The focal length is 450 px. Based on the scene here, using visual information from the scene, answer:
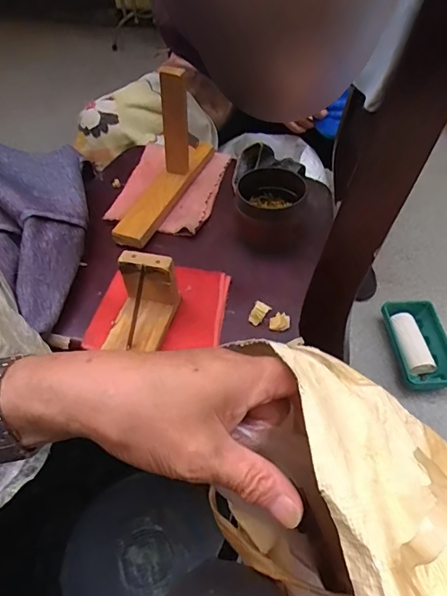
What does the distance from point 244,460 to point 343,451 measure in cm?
5.0

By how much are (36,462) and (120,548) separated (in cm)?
37.6

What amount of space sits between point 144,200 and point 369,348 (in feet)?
2.07

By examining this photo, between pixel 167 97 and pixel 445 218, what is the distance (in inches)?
40.05

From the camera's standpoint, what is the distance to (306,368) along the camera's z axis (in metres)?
0.25

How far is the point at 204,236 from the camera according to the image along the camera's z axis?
0.65 meters

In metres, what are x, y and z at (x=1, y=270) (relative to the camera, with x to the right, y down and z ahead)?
(-0.258, -0.032, 0.521)

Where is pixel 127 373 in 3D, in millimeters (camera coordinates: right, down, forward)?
(-48, 38, 224)

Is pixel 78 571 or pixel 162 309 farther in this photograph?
pixel 78 571

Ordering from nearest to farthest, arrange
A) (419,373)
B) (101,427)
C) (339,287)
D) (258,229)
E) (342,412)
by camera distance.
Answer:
(101,427)
(342,412)
(339,287)
(258,229)
(419,373)

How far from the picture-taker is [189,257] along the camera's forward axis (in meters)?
0.63

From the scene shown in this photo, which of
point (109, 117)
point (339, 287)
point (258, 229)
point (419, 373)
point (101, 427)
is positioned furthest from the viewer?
point (419, 373)

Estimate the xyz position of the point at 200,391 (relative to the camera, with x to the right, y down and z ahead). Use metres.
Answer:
(-0.011, 0.047, 0.224)

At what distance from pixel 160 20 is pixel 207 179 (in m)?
0.39

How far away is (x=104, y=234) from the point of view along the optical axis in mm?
636

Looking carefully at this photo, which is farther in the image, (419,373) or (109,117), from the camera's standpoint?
(419,373)

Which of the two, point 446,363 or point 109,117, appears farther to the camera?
point 446,363

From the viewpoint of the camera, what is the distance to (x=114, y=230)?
2.037 feet

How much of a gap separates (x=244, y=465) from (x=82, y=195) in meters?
0.51

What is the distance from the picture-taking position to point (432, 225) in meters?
1.32

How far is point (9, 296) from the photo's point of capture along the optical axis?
0.51 metres

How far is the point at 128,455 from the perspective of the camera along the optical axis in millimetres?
220

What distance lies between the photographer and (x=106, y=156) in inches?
36.23
